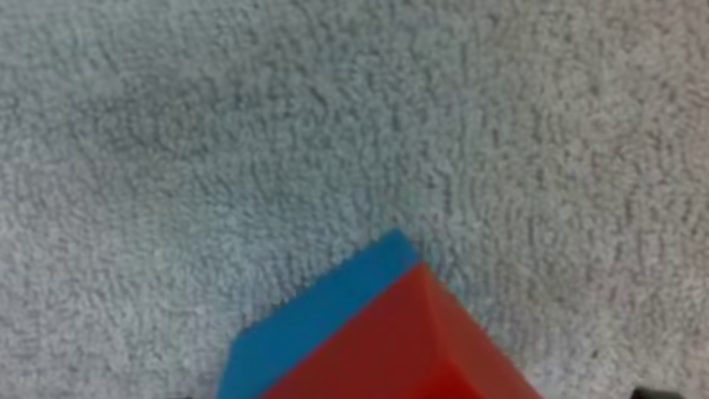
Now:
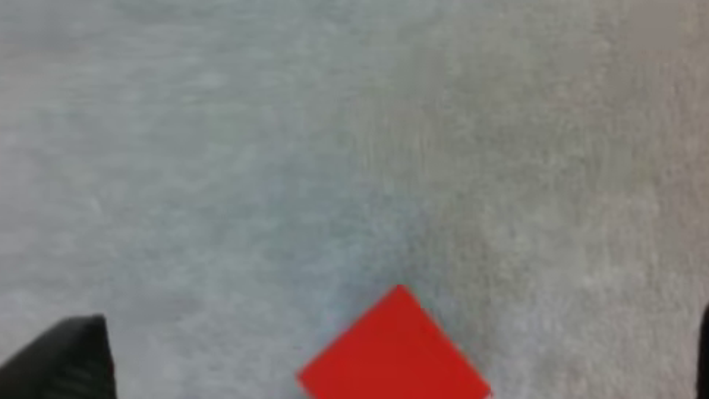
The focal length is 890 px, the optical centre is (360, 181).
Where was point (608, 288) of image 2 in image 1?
out of view
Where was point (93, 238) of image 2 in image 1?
out of view
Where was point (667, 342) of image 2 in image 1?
out of view
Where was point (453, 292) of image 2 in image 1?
[482, 138]
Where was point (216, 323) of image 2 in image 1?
[33, 214]
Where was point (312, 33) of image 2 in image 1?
out of view
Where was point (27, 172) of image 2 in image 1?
out of view
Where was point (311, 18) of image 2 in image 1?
out of view
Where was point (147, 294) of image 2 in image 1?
out of view
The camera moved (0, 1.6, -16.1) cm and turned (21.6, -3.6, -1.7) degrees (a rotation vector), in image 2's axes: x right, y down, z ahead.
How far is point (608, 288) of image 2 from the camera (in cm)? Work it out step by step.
In image 1: out of view, so can't triangulate
Depth ≈ 32.2 cm
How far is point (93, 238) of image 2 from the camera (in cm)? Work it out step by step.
In image 1: out of view, so can't triangulate
Depth ≈ 32.0 cm
